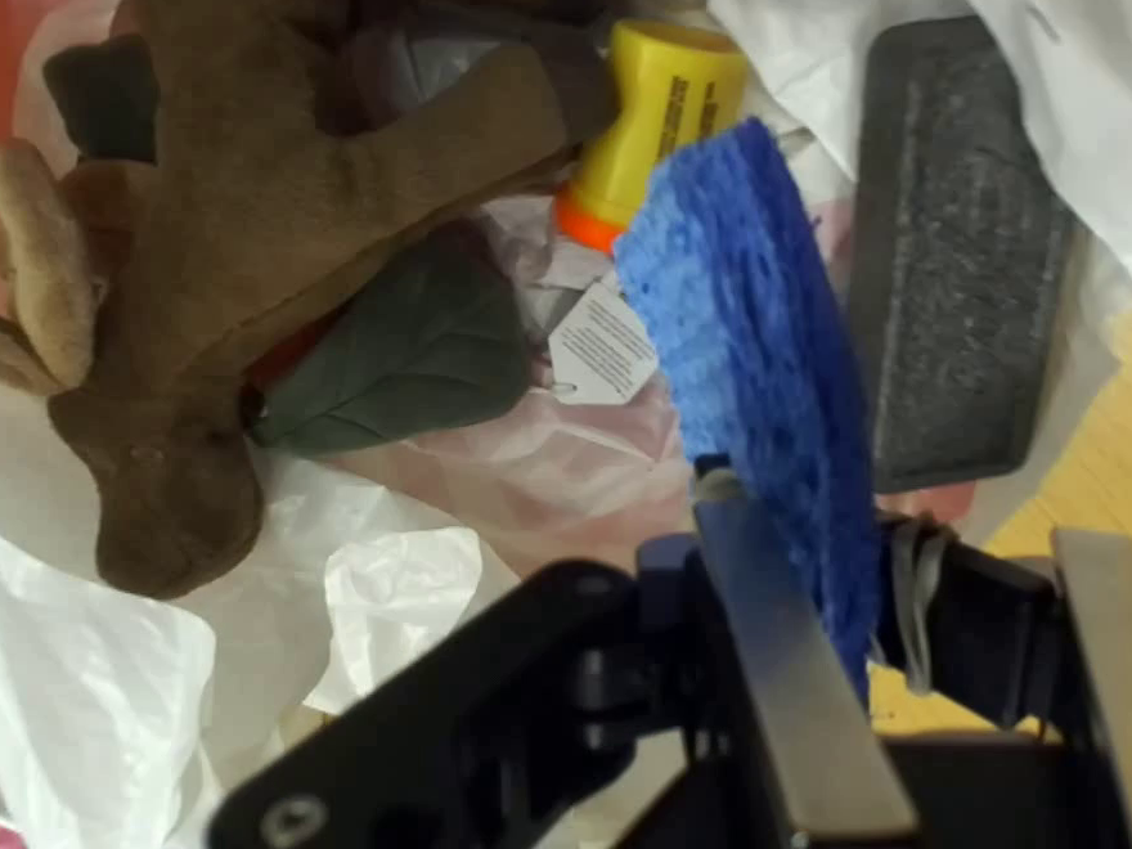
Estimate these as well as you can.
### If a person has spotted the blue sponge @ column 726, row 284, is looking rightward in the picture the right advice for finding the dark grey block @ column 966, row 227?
yes

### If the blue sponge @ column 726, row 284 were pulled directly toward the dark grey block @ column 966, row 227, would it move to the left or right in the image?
right

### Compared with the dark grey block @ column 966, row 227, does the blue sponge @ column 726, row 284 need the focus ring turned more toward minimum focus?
yes

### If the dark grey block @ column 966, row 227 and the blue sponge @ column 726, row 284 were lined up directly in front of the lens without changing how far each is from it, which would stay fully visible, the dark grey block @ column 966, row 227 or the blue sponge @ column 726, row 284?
the blue sponge

